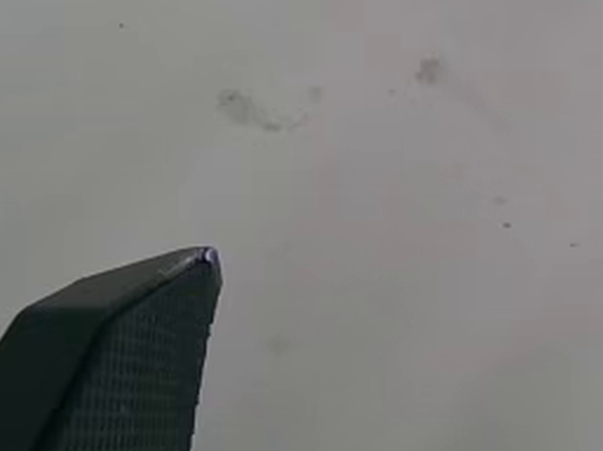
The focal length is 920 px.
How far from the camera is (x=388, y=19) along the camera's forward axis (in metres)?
0.257

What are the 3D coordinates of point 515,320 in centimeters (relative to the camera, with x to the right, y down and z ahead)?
(4.9, 2.2, 21.1)

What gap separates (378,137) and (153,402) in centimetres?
16.1

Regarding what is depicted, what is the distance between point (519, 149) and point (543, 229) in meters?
0.024

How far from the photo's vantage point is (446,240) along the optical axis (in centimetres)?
22.4

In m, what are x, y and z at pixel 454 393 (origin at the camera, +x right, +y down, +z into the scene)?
(0.033, 0.037, 0.201)

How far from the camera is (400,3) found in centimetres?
26.0

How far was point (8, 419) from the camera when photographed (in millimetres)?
69

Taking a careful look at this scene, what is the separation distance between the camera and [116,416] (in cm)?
7.6

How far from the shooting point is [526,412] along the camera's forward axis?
198 mm

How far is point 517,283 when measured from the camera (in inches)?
8.56

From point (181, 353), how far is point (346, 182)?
140mm

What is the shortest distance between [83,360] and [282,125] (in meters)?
0.169

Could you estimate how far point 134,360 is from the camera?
0.081 metres

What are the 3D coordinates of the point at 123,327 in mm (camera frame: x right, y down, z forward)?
(-14, 8, 79)

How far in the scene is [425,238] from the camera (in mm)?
224
